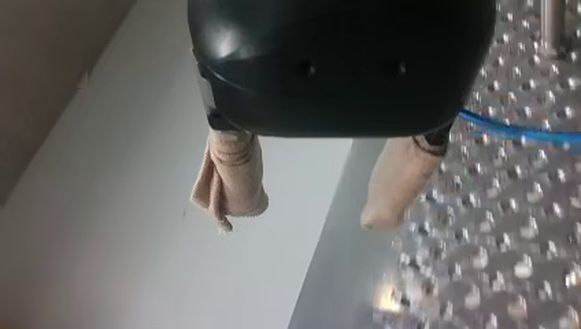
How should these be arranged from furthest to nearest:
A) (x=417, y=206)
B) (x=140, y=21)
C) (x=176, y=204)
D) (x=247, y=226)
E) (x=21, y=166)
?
1. (x=140, y=21)
2. (x=21, y=166)
3. (x=176, y=204)
4. (x=247, y=226)
5. (x=417, y=206)

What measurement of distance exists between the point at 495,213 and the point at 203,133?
1397 mm

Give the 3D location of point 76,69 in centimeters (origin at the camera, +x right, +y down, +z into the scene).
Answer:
(-115.5, -57.1, 220.4)

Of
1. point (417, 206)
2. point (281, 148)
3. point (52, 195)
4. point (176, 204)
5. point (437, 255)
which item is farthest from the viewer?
point (52, 195)

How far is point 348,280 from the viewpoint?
24.0cm

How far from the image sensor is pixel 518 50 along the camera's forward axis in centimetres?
26.9

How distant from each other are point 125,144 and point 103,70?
27.79 inches

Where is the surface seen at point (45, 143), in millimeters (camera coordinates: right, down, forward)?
(-1240, -171, 2079)

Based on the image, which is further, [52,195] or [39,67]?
[39,67]

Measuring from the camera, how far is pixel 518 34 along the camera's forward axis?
0.906 ft

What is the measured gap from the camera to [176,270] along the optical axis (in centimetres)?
125.0

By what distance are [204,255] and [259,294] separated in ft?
0.777

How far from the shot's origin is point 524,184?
0.224 metres

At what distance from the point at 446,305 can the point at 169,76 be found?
6.084 feet

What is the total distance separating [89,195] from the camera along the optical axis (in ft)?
5.462

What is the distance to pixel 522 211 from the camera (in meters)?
0.217

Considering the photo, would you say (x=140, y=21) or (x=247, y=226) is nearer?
(x=247, y=226)

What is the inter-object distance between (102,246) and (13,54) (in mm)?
1122

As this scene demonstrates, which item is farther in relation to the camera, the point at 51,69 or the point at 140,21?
the point at 140,21

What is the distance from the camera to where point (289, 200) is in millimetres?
1195

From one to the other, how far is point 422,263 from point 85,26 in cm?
246.2

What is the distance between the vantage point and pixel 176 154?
60.92 inches

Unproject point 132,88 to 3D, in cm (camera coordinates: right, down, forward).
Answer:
(-76.7, -41.9, 196.6)
